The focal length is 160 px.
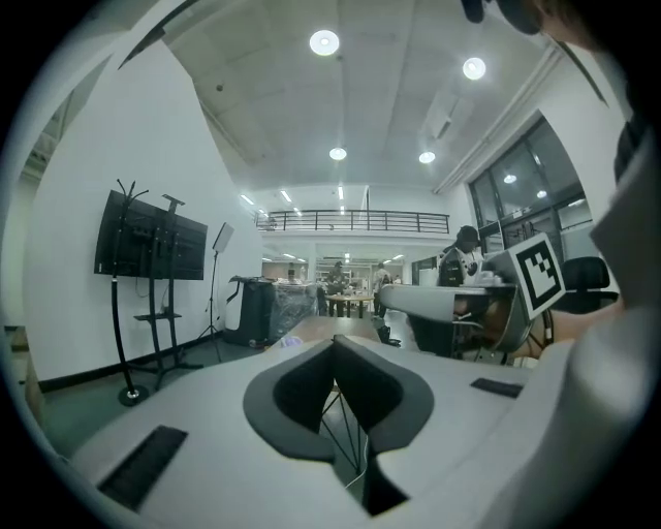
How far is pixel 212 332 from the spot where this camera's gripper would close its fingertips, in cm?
255.6

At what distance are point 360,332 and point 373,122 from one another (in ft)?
19.001

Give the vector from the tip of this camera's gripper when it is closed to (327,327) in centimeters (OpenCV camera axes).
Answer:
(-4.1, 46.4, 108.2)

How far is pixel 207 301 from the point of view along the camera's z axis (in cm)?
204.4

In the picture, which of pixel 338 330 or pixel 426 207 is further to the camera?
pixel 426 207

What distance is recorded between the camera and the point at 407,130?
3.903 m

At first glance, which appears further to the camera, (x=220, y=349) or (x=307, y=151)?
(x=307, y=151)

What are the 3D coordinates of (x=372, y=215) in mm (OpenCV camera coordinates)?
(1665, -1942, 6212)

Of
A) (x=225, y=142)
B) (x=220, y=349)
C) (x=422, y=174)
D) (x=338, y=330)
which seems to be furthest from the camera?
(x=422, y=174)

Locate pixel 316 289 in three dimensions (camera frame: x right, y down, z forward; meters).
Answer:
(-0.231, 0.411, 2.295)

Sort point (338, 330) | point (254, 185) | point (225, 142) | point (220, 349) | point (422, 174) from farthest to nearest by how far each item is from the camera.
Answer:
point (254, 185) → point (422, 174) → point (225, 142) → point (220, 349) → point (338, 330)

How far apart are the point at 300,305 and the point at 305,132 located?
5639 mm

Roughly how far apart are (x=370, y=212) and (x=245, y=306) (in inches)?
222.14

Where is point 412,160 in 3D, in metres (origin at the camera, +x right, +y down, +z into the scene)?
(3.107, -3.929, 5.024)

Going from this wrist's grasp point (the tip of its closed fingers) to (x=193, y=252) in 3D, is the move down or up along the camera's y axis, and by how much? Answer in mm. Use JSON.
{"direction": "up", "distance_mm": 168}

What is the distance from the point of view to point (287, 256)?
7.274 metres

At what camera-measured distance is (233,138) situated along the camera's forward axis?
444.4 cm

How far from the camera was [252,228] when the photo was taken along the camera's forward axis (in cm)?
343.2

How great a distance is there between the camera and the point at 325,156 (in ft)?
17.686

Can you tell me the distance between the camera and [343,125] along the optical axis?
4.129 m

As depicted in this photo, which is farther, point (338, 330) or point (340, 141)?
point (340, 141)

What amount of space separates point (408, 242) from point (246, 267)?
5570 millimetres

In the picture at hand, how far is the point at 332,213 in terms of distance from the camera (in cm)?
644.4

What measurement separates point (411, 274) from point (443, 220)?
3.120 metres

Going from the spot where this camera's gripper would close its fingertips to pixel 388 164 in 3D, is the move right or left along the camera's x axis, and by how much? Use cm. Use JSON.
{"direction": "right", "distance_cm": 225.6}

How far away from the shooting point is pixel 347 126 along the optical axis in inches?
163.34

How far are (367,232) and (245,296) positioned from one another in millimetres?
4762
